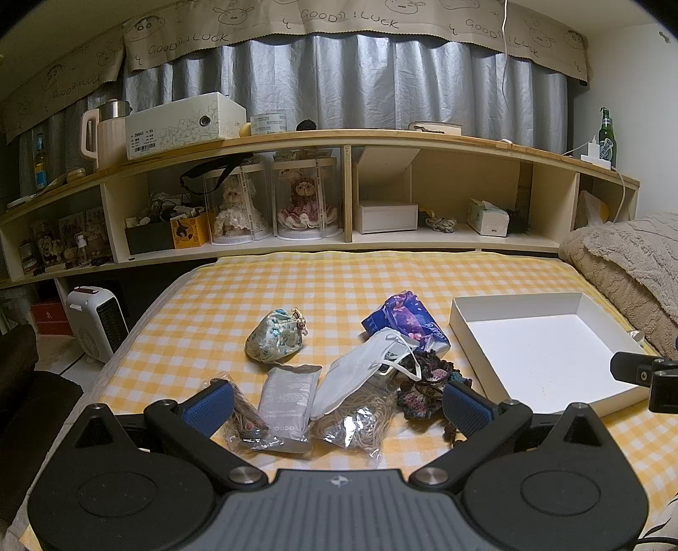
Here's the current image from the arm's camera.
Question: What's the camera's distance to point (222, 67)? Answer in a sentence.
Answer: Seen from the camera, point (222, 67) lies at a depth of 77.8 centimeters.

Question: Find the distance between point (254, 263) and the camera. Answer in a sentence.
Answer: The z-distance from the camera to point (254, 263) is 74.0 centimeters.

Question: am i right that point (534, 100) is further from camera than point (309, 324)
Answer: yes

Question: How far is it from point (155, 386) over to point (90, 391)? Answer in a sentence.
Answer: The distance separating point (155, 386) and point (90, 391) is roughly 11.8 centimeters.

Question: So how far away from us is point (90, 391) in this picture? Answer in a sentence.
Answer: The camera depth at point (90, 391) is 35.3 centimeters.

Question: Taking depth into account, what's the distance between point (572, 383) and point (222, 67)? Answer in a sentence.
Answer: The vector from point (572, 383) to point (222, 67) has a length of 125.3 centimeters.

